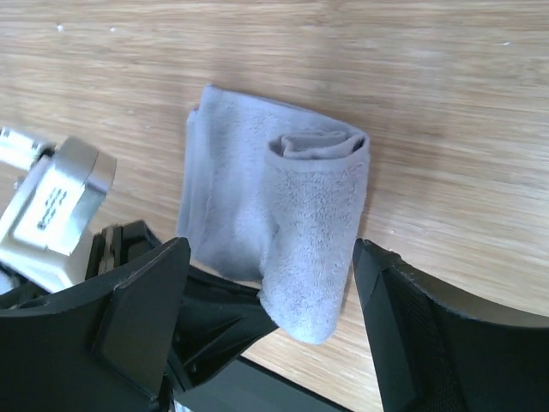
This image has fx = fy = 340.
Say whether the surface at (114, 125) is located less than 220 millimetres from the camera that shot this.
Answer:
No
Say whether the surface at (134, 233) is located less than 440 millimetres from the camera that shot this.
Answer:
Yes
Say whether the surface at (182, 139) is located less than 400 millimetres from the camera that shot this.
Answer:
Yes
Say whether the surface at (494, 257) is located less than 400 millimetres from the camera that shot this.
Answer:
Yes
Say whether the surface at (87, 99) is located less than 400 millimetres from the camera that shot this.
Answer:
Yes
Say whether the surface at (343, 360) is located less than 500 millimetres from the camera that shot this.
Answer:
Yes
